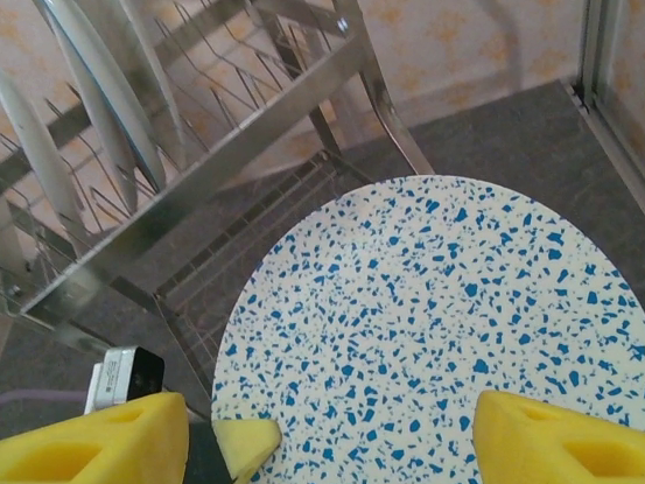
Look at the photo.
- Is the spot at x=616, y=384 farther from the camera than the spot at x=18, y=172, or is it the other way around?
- the spot at x=18, y=172
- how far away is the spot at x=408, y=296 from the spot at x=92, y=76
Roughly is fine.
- roughly 26 centimetres
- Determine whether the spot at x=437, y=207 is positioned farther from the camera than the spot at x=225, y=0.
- no
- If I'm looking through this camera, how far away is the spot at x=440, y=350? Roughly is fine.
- roughly 25 centimetres
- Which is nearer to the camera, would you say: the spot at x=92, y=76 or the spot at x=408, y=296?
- the spot at x=408, y=296
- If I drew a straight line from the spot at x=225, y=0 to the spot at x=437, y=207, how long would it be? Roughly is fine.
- roughly 41 centimetres
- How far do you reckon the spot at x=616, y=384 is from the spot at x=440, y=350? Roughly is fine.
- roughly 8 centimetres
